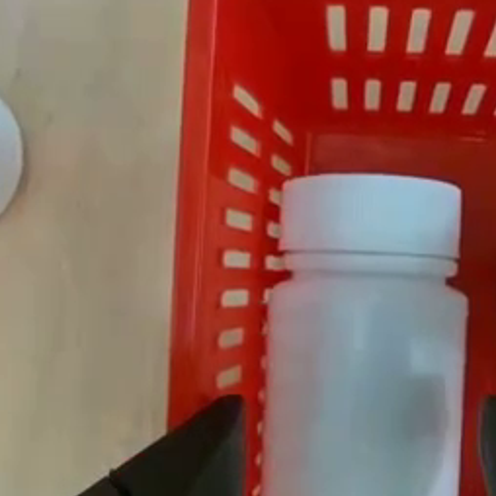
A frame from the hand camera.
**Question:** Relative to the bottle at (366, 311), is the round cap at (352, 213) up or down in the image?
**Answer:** Up.

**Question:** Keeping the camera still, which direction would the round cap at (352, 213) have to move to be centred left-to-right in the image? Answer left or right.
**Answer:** Left.

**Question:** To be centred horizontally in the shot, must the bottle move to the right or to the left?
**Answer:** Left.

